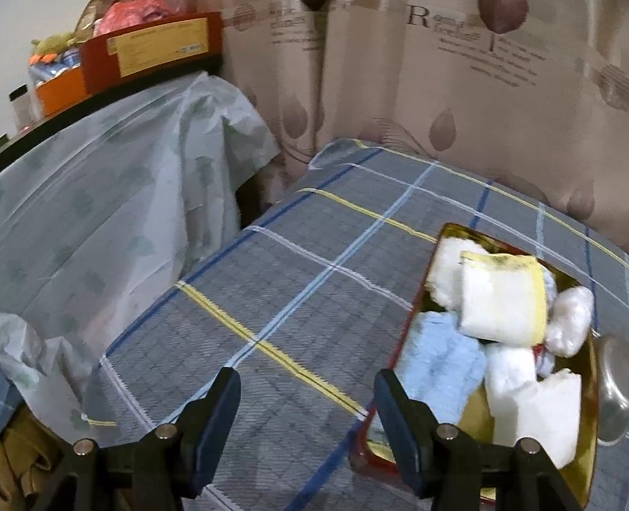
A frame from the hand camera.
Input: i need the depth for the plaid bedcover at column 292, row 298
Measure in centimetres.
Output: 26
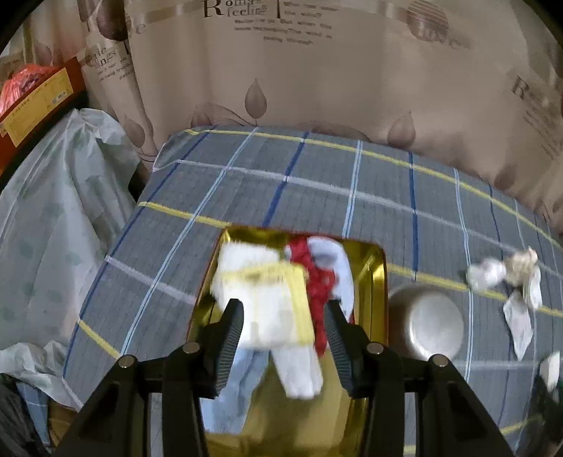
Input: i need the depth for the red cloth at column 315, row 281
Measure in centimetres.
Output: 22
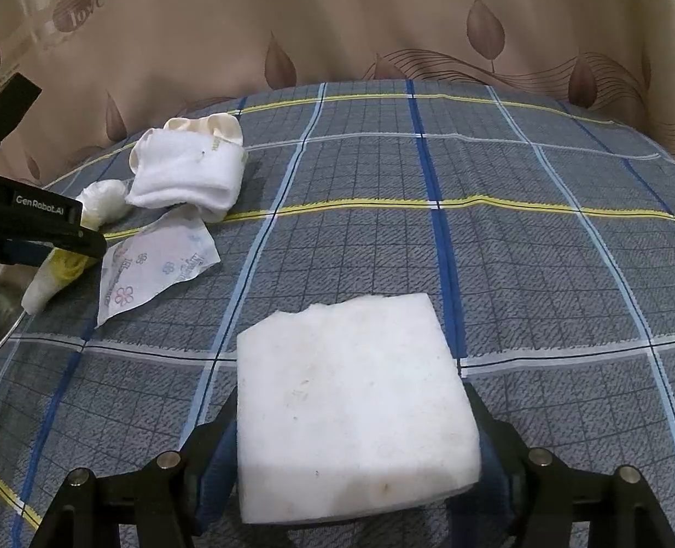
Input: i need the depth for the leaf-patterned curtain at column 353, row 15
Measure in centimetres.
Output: 32
